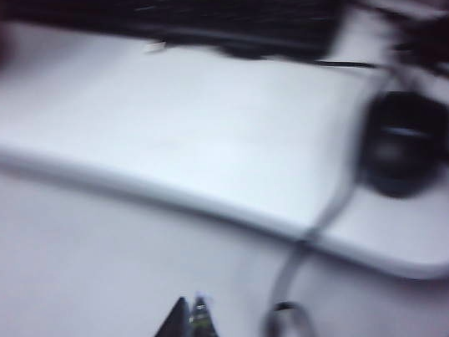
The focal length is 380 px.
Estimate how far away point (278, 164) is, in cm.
28.3
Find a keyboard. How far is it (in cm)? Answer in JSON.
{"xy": [252, 9], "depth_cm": 41.5}
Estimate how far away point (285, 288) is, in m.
0.270
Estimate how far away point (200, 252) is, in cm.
29.3
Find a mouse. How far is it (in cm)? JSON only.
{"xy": [405, 141], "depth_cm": 24.8}
